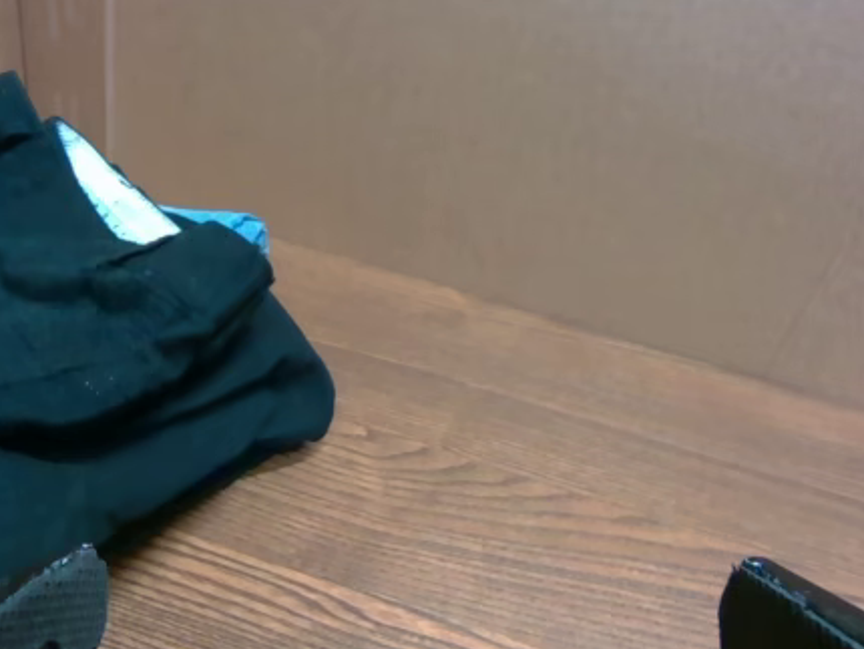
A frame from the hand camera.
Give the straight-line distance between the stitched black cloth seen at (x=45, y=372) and the tool tip. Tell me briefly.

19.5 centimetres.

